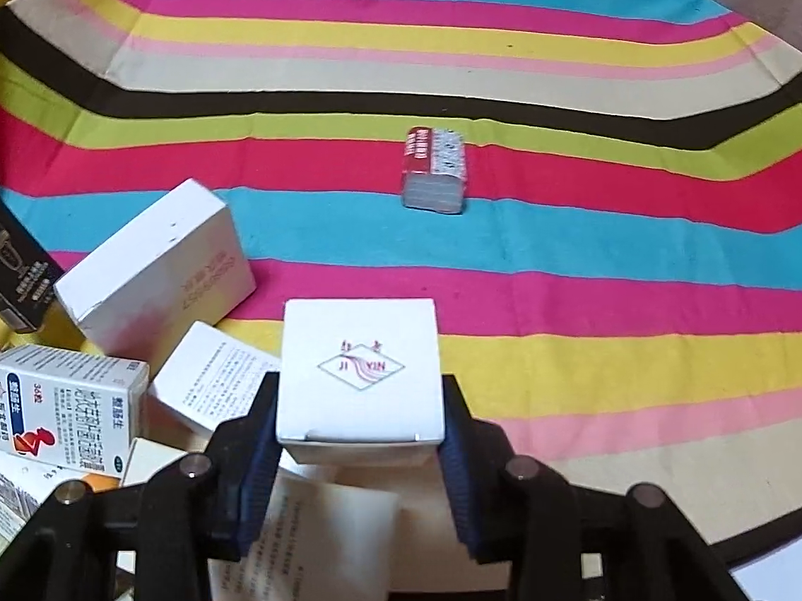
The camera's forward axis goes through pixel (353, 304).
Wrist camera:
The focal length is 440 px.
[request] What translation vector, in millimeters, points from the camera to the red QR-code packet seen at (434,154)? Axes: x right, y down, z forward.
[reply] 47, -75, 266
